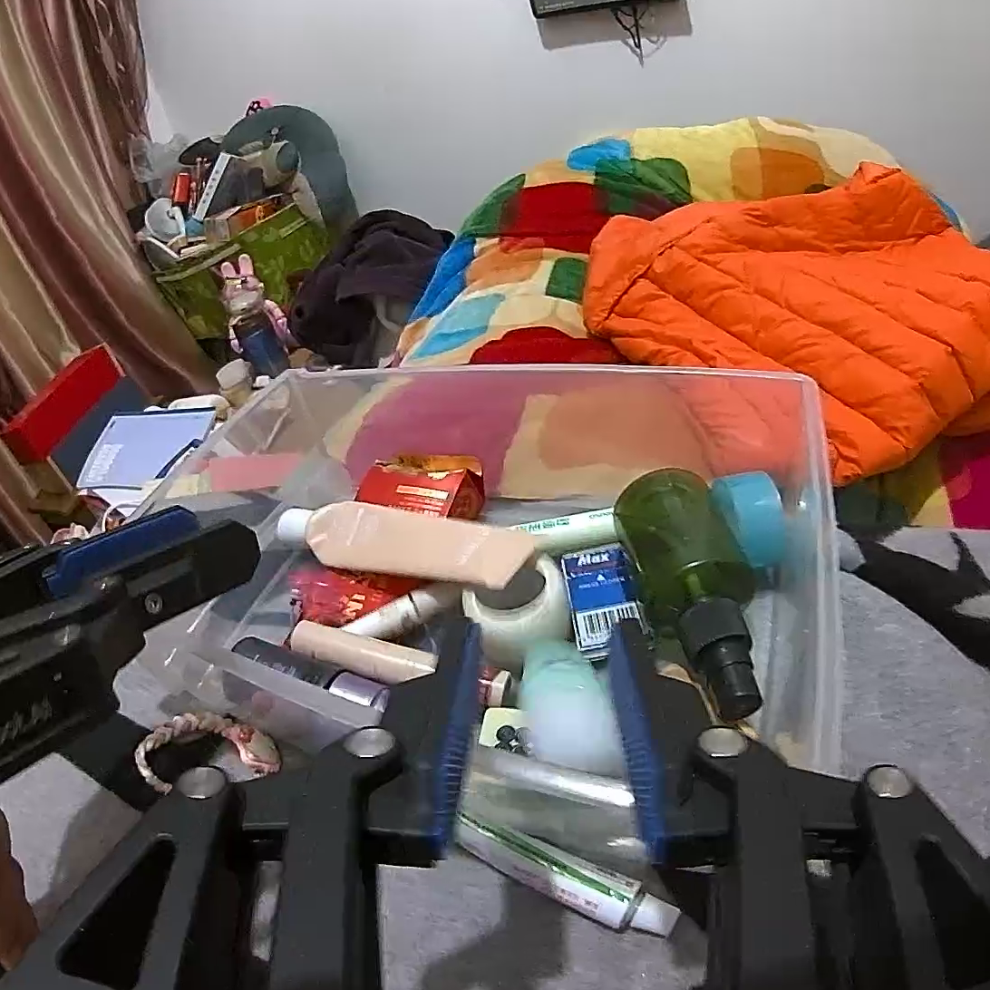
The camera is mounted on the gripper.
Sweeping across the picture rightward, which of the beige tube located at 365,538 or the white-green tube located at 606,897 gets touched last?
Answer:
The white-green tube
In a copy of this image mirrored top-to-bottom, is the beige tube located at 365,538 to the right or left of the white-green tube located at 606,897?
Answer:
Left
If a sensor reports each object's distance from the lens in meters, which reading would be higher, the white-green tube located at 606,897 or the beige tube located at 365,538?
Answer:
The beige tube
